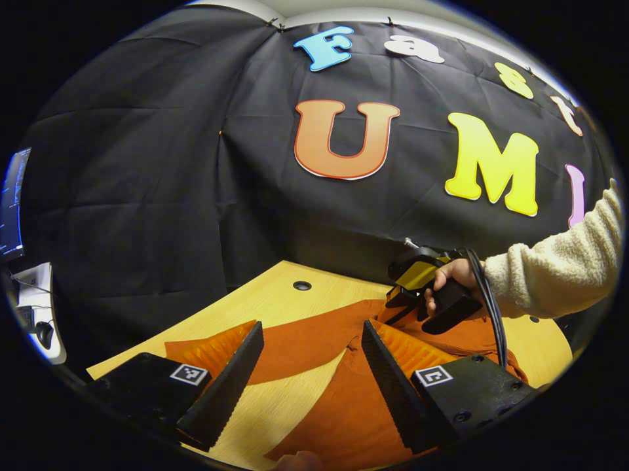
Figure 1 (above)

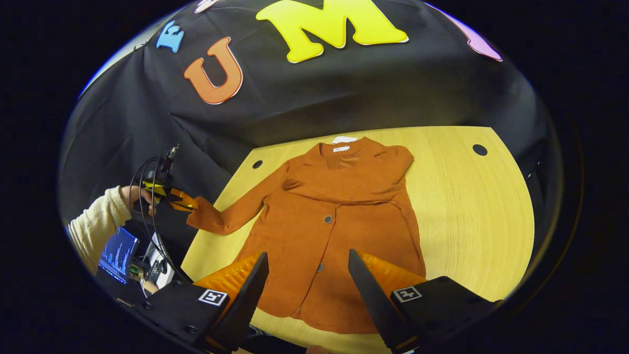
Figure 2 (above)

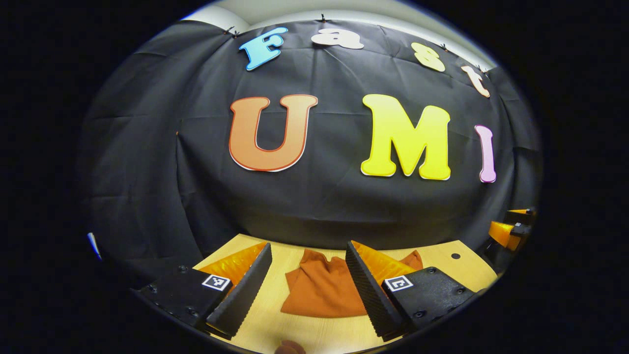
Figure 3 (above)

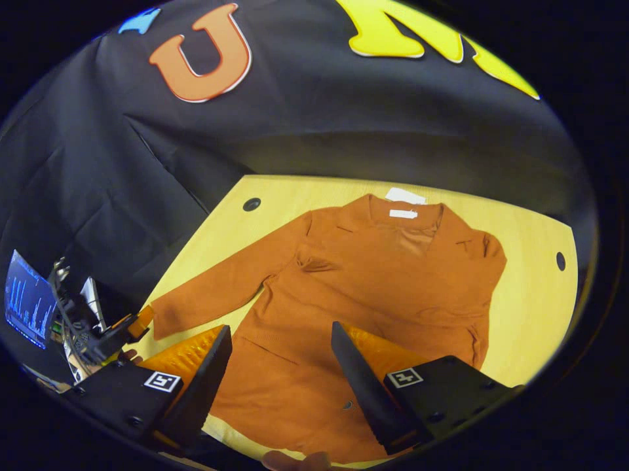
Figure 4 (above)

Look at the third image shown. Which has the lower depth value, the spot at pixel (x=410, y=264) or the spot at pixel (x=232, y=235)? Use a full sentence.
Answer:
The nearer to the camera, of the spot at pixel (x=410, y=264) and the spot at pixel (x=232, y=235), is the spot at pixel (x=410, y=264).
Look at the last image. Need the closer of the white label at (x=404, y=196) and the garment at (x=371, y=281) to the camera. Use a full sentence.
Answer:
Checking the white label at (x=404, y=196) against the garment at (x=371, y=281), the one with less depth is the garment.
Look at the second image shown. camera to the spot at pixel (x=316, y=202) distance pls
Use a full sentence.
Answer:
The camera sees the spot at pixel (x=316, y=202) at a depth of 41.6 centimeters.
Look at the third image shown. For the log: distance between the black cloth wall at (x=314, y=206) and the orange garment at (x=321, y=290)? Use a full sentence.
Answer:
The straight-line distance between the black cloth wall at (x=314, y=206) and the orange garment at (x=321, y=290) is 27.1 centimeters.
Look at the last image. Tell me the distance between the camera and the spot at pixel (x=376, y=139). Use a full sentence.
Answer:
Relative to the camera, the spot at pixel (x=376, y=139) sits at a depth of 37.4 centimeters.
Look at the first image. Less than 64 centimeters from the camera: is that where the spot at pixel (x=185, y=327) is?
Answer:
yes
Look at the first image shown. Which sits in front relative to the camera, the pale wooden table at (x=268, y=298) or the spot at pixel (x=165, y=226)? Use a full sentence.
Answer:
The nearer to the camera, of the pale wooden table at (x=268, y=298) and the spot at pixel (x=165, y=226), is the pale wooden table at (x=268, y=298).
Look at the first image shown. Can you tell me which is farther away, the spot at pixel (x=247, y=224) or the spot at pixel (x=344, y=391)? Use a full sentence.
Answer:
Given the spot at pixel (x=247, y=224) and the spot at pixel (x=344, y=391), the farther one from the lens is the spot at pixel (x=247, y=224).
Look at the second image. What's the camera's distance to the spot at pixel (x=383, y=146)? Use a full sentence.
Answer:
The spot at pixel (x=383, y=146) sits 47.4 centimeters from the camera.
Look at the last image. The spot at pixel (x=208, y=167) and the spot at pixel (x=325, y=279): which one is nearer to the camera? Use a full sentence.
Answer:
Checking the spot at pixel (x=208, y=167) against the spot at pixel (x=325, y=279), the one with less depth is the spot at pixel (x=325, y=279).
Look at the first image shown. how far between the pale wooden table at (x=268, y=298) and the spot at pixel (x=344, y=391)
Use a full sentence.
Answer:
The pale wooden table at (x=268, y=298) and the spot at pixel (x=344, y=391) are 30.4 centimeters apart.
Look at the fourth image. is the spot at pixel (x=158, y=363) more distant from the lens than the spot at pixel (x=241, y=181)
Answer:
no
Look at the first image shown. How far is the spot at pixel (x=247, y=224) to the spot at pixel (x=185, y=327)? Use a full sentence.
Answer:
The distance of the spot at pixel (x=247, y=224) from the spot at pixel (x=185, y=327) is about 43.4 centimeters.
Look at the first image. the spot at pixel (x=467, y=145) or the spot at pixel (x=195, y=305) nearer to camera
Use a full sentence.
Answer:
The nearer to the camera, of the spot at pixel (x=467, y=145) and the spot at pixel (x=195, y=305), is the spot at pixel (x=467, y=145).
